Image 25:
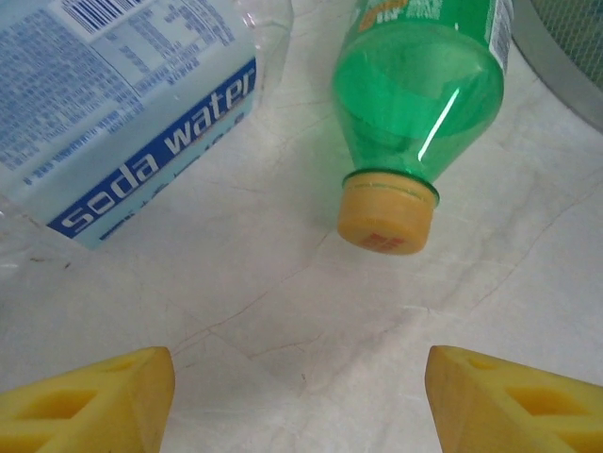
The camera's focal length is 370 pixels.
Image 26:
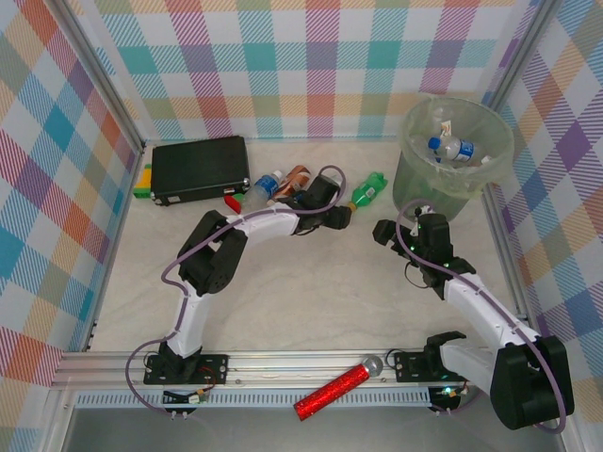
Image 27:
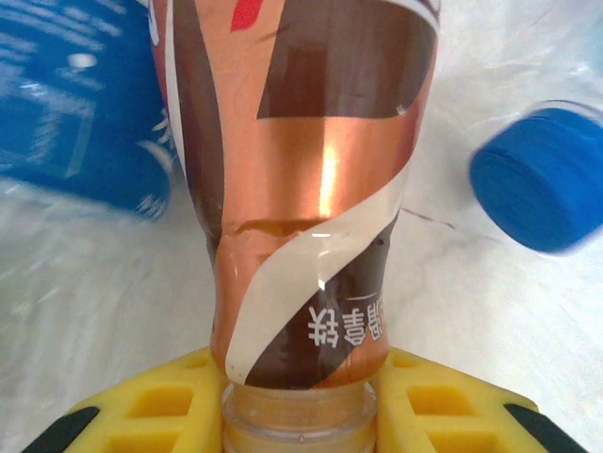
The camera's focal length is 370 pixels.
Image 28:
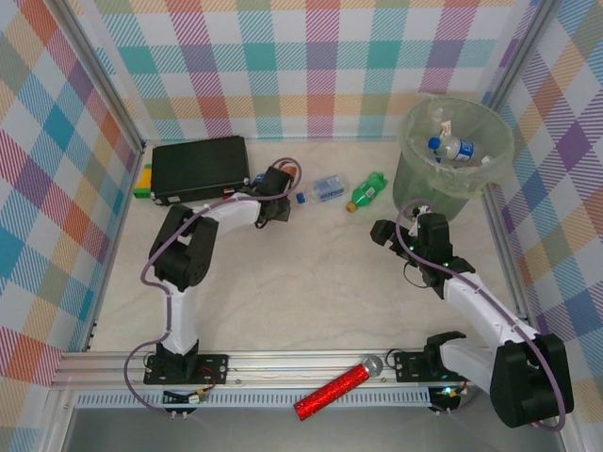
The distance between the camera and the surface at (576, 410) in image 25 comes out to 0.064 meters.
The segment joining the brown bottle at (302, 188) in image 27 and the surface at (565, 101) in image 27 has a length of 0.112 meters.
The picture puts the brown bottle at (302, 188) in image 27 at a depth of 0.059 meters.
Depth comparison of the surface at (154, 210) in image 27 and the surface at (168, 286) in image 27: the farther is the surface at (168, 286) in image 27.
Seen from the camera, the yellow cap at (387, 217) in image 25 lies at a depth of 0.111 meters.
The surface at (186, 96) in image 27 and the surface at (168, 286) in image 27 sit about 0.076 meters from each other.
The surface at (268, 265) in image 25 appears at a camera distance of 0.143 meters.
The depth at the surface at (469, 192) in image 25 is 0.170 meters.
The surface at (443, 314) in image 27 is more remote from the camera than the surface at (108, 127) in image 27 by 0.042 meters.
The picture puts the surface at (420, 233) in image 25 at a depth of 0.114 meters.
